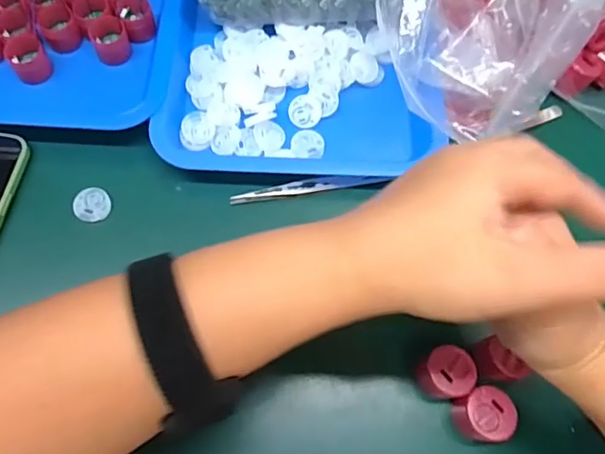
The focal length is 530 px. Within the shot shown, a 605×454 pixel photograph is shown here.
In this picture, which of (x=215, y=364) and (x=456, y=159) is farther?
(x=456, y=159)

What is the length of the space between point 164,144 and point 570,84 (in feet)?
1.074

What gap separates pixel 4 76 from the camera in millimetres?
424

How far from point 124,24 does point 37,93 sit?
9.3 cm

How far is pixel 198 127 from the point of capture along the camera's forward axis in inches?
15.87

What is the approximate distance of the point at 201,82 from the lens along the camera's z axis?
415 millimetres

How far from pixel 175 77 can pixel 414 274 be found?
0.283 m

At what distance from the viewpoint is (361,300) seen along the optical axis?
0.718ft

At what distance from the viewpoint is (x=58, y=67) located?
0.428m

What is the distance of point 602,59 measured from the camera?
0.436 meters

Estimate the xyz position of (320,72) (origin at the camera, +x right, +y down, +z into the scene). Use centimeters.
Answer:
(1.5, -13.0, 42.5)

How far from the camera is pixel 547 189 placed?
23.9 cm

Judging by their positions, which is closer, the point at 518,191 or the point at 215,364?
the point at 215,364

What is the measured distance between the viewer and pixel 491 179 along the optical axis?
0.735 ft

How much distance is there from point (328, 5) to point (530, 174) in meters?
0.251

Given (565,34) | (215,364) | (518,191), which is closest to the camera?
(215,364)

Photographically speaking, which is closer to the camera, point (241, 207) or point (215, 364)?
point (215, 364)

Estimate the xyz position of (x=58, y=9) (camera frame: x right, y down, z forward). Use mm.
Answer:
(-209, -186, 414)

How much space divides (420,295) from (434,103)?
0.222 meters

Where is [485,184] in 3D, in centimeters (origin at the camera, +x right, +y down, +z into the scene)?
(7.5, -1.9, 22.4)

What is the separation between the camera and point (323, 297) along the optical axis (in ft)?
0.710

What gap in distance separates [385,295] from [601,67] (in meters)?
0.341

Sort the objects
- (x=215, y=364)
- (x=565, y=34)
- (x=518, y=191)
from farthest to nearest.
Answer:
1. (x=565, y=34)
2. (x=518, y=191)
3. (x=215, y=364)
